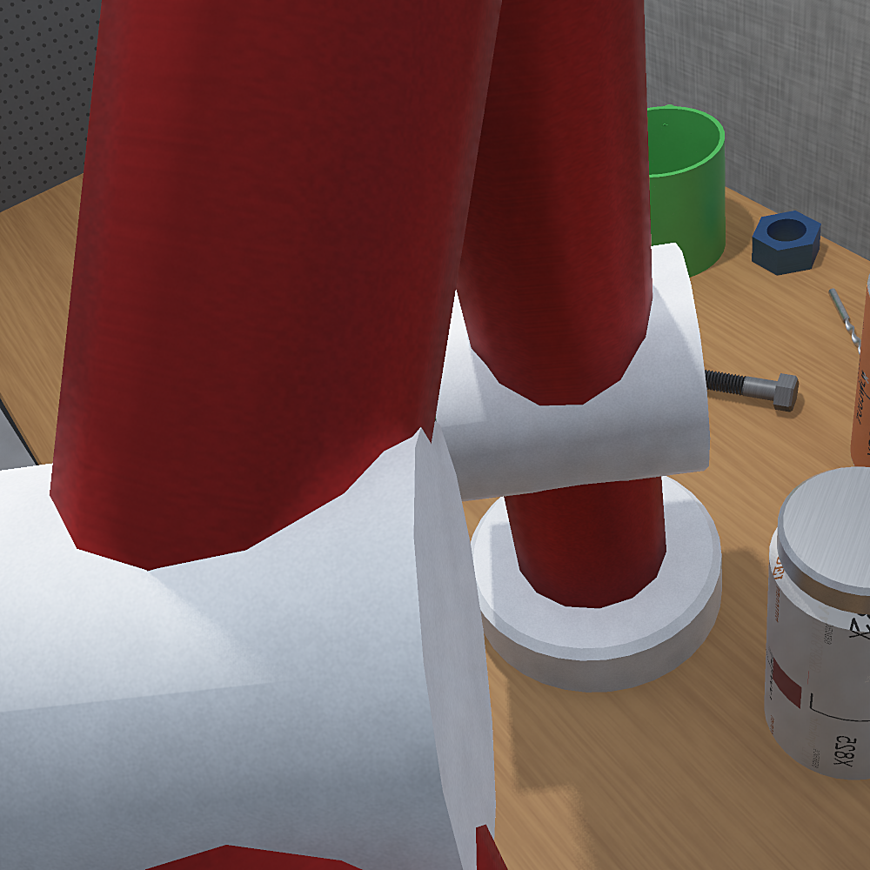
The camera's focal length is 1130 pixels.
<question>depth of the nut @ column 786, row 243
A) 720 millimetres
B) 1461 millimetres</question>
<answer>A)</answer>
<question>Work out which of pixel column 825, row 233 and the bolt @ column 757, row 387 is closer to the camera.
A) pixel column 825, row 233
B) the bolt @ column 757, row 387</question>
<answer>B)</answer>
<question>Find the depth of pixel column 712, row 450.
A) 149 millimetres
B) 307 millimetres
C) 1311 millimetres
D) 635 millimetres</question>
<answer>D)</answer>
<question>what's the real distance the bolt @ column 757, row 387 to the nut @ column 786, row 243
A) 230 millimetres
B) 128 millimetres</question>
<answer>B)</answer>
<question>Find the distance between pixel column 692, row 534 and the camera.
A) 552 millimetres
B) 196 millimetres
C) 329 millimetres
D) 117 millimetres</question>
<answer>A)</answer>
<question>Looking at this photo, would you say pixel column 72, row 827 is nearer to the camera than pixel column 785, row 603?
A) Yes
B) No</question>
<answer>A)</answer>
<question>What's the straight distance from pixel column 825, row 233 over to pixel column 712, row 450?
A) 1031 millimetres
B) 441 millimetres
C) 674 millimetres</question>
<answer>C)</answer>
